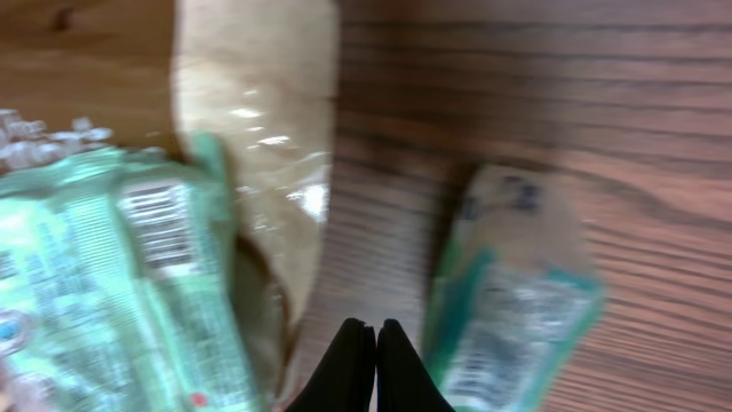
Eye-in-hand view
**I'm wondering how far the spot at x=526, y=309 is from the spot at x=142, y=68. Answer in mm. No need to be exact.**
~117 millimetres

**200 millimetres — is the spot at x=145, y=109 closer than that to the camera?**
yep

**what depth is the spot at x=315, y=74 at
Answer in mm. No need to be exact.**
~109 millimetres

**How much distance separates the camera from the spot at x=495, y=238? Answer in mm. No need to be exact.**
~74 millimetres

